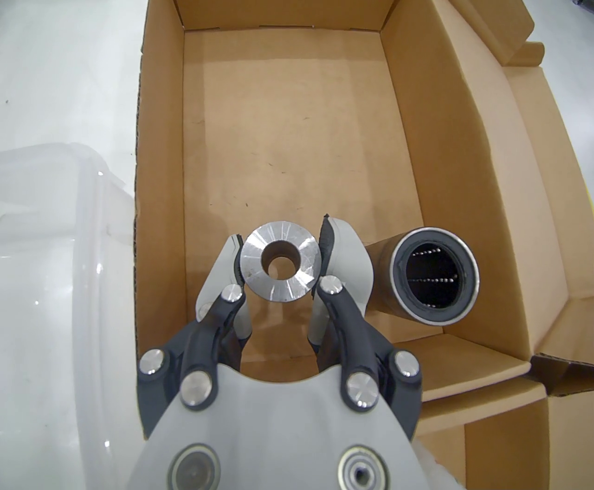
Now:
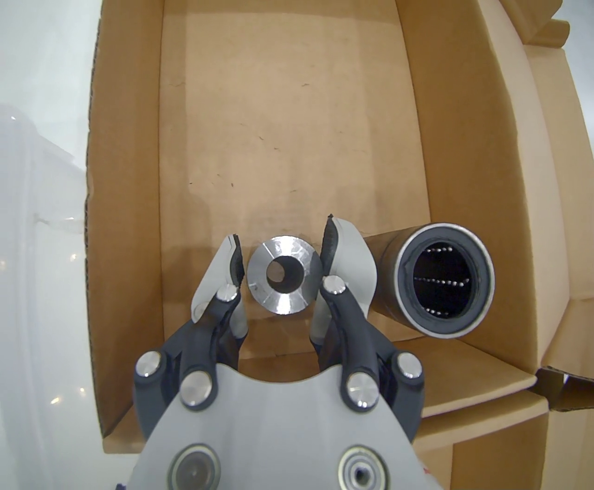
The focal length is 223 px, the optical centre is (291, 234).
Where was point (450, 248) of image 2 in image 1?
[438, 249]
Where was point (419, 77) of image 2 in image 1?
[404, 105]
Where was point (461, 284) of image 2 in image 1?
[451, 280]
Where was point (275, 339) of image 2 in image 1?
[289, 342]
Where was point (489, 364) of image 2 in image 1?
[487, 355]
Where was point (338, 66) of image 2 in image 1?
[333, 101]
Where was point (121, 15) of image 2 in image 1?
[154, 68]
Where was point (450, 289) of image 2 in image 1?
[442, 285]
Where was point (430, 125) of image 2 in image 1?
[417, 146]
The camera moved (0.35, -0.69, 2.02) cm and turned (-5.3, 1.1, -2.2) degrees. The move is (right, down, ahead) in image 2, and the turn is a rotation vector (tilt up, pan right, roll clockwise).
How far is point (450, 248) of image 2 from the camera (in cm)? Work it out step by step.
In image 1: (438, 249)
Lens distortion: small
Without the rotation = (438, 249) rotated by (5.3, -1.1, 2.2) degrees = (431, 234)
Disparity in x = 431 - 450 = -19 px
Pixels from centre = 431 - 291 = 140 px
Depth = (focal length × move right - pixels from centre × move ahead) / disparity = (223 × 0.35 - 140 × 2.02) / (-19) = (78.05 - 282.8) / (-19) = -204.75 / (-19) = 10.8 cm
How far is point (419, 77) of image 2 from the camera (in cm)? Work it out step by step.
In image 1: (404, 105)
Lens distortion: too large to triangulate
Estimated depth ≈ 17.1 cm
